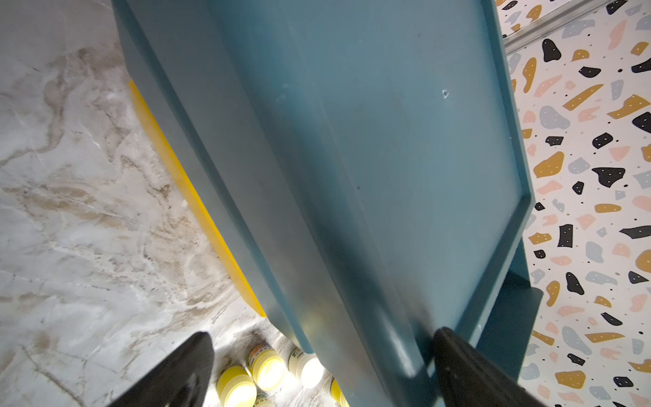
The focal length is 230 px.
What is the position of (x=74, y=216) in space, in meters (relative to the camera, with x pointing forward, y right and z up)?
(0.191, -0.208, -0.003)

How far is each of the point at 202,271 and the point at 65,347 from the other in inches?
4.31

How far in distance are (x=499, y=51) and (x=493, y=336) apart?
0.195m

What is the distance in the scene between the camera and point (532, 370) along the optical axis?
0.623 m

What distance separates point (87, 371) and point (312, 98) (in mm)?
281

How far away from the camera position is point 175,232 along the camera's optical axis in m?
0.231

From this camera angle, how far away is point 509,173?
15.4 centimetres

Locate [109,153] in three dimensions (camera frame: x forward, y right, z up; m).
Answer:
(0.205, -0.192, 0.050)

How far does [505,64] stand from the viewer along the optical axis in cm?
14.4

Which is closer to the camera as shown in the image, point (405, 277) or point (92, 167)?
point (405, 277)

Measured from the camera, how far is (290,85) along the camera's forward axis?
5.6 cm

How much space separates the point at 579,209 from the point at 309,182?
0.724 meters

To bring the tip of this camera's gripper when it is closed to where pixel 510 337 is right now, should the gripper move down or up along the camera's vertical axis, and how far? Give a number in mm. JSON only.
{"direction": "down", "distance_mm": 42}

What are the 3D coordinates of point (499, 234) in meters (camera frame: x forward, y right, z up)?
(0.141, 0.111, -0.013)

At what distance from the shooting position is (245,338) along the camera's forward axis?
0.266 metres

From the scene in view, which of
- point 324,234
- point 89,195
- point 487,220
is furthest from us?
point 89,195

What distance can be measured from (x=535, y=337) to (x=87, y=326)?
2.956ft

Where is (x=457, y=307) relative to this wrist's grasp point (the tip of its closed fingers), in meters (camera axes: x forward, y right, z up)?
(0.011, 0.063, 0.009)

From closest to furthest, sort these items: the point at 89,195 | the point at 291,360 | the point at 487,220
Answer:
the point at 487,220
the point at 89,195
the point at 291,360

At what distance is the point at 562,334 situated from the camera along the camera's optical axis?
562 millimetres

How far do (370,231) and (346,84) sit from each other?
0.042 metres

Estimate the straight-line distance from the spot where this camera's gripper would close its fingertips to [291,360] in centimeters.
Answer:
23.7

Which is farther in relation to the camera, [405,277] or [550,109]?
[550,109]

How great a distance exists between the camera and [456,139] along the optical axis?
11.3 cm

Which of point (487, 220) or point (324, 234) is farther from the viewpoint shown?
point (487, 220)

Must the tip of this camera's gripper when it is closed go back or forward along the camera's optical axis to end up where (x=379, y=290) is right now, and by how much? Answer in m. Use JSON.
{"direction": "back", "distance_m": 0.026}

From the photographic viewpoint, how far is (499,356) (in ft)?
0.564
